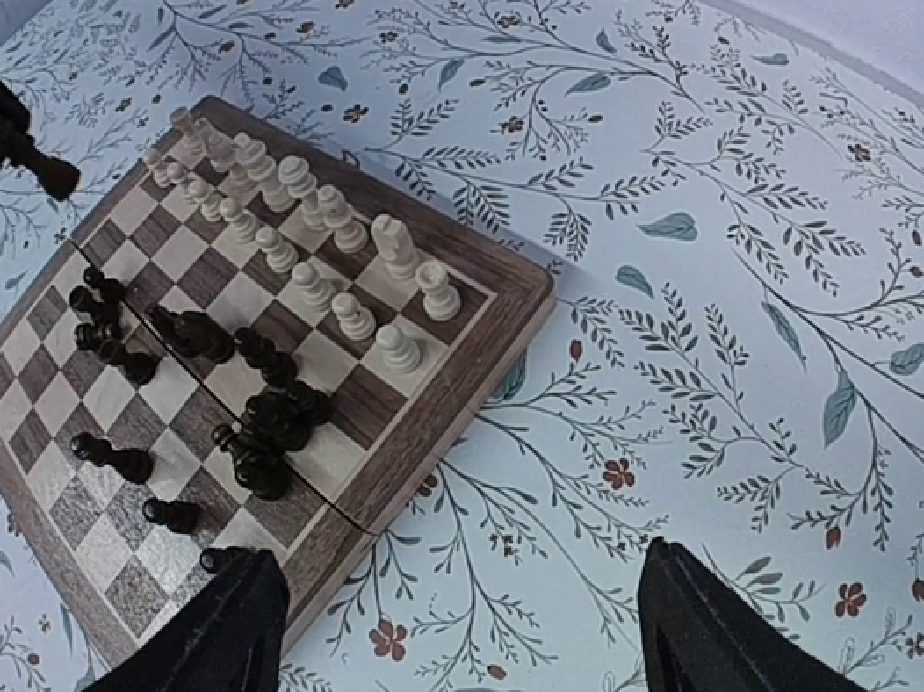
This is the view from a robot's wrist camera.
Query: The dark pawn at (134, 464): still ahead of the fingertips after they advance 0.07 m in the direction they face? True or false?
Result: True.
Query: Which way, and how far, should the hand shift sideways to be centered on the dark pawn at (134, 464) (meters)? Just the number. Count right as positive.
Result: -0.153
Query: Hey, is the board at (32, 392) within 0.21 m of your fingertips right now? True or false?
Result: False.
